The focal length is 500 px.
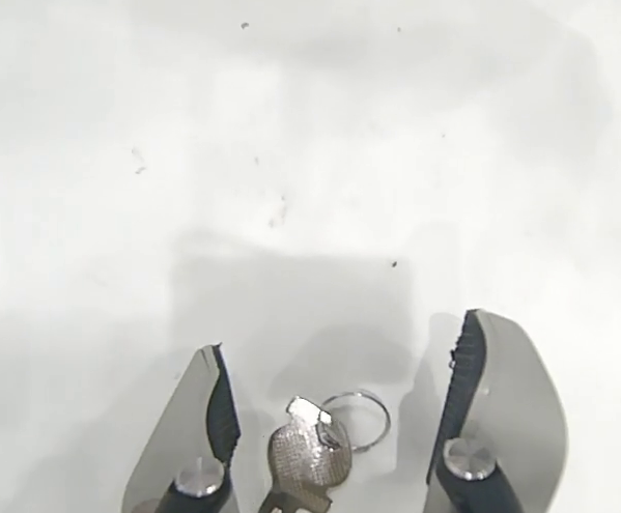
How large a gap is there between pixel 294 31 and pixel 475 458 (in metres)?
0.129

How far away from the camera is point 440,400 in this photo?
136 millimetres

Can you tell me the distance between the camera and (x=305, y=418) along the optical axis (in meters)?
0.136

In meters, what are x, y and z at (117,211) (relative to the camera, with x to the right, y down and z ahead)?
(-0.055, -0.012, 0.147)

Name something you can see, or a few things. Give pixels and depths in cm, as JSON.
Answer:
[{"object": "key", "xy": [307, 457], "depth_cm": 13.4}, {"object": "desk", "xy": [12, 135], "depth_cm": 15.2}]

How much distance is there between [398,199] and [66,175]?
3.71 inches

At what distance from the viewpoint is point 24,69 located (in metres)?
0.155

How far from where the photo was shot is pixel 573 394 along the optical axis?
5.31 inches

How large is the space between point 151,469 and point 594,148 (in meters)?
0.147

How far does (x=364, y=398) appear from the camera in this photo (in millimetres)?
136

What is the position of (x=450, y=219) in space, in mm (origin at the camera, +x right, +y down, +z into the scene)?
(39, -11, 144)

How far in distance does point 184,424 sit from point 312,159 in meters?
0.084

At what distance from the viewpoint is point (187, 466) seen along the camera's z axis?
86 millimetres

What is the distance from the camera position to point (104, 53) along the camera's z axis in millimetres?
155

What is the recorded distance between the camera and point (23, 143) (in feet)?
0.496
